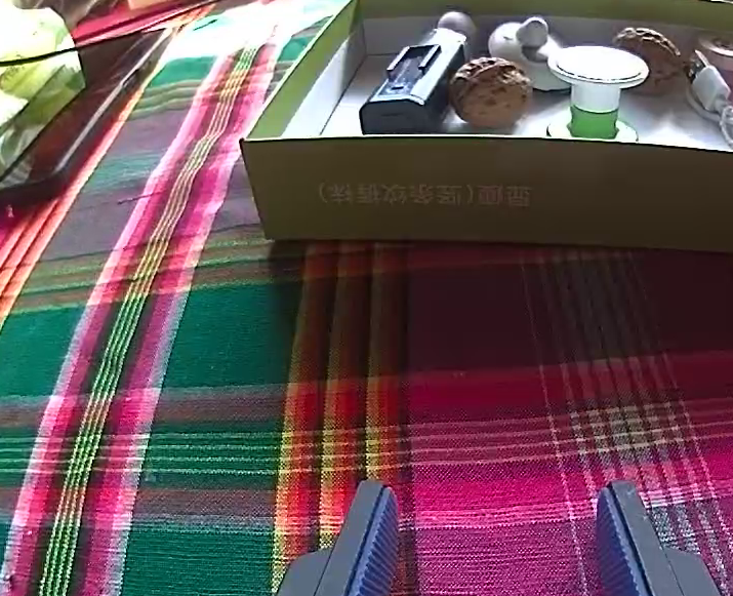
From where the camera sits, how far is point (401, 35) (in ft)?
0.921

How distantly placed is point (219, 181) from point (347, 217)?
0.070m

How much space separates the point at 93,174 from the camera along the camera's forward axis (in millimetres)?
259

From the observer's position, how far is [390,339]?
0.162 m

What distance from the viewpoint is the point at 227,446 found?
14.7 centimetres

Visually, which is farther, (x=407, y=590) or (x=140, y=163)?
(x=140, y=163)

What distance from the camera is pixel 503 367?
149 millimetres

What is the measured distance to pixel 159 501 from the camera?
0.454ft

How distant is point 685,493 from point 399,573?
0.063 m

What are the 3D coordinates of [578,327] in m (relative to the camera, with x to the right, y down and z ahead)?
(0.054, 0.007, 0.154)

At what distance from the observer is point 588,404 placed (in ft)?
0.451

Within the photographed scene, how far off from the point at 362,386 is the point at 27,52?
0.316 meters

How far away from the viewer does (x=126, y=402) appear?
162mm

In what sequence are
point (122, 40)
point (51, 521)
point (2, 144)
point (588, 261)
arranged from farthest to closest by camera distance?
point (122, 40) > point (2, 144) > point (588, 261) > point (51, 521)

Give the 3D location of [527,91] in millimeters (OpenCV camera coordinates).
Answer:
(56, -75, 215)

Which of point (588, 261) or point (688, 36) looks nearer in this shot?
point (588, 261)

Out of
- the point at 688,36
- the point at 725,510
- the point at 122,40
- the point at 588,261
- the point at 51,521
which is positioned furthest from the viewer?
the point at 122,40

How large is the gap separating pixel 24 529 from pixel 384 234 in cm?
13.0

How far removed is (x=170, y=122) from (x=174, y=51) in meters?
0.102

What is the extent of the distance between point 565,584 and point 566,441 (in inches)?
1.32

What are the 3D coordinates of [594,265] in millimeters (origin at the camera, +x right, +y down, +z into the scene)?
(64, -10, 170)

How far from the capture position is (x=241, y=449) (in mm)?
145

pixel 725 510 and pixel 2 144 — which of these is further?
pixel 2 144
